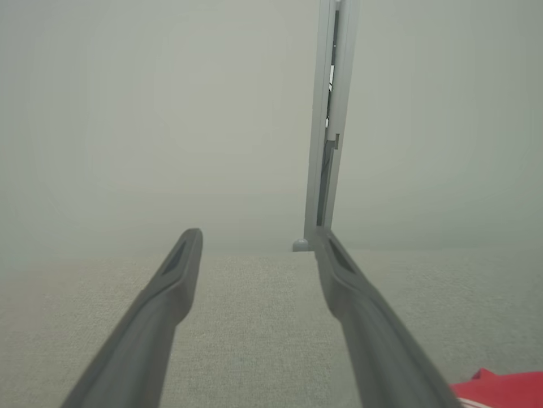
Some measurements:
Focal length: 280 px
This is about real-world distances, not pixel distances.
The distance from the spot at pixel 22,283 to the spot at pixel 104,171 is 34 centimeters.
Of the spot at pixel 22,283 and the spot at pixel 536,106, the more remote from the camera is the spot at pixel 536,106.
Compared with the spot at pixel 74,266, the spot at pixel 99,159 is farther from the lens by 23 centimeters.
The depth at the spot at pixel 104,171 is 63 centimeters.
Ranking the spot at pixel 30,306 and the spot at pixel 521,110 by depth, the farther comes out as the spot at pixel 521,110.
